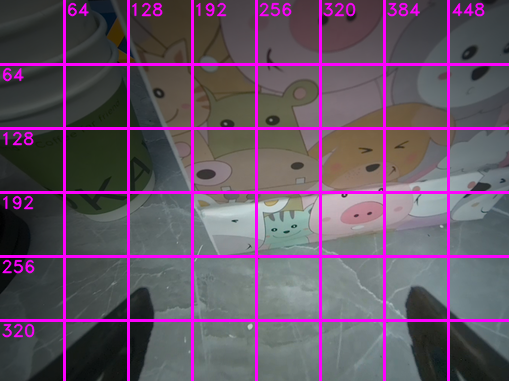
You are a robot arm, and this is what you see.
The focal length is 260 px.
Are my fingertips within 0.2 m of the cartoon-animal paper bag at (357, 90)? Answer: Yes.
